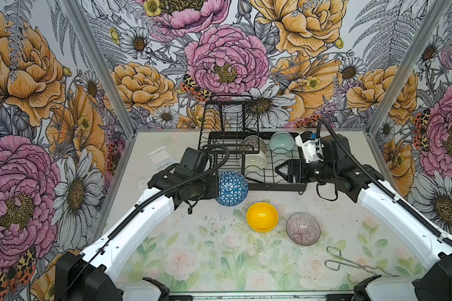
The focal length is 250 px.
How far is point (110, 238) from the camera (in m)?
0.445
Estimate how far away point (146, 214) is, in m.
0.490
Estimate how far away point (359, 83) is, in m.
1.085
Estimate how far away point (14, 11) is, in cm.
63.1
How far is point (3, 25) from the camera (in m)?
0.602
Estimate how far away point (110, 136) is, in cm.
109.8
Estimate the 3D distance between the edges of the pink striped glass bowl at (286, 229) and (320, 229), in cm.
11.9
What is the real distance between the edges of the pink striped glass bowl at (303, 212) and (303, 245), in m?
0.111
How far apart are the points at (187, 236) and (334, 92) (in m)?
0.856
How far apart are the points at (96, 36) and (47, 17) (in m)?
0.180
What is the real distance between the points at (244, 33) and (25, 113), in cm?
71.3
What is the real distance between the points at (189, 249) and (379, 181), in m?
0.642
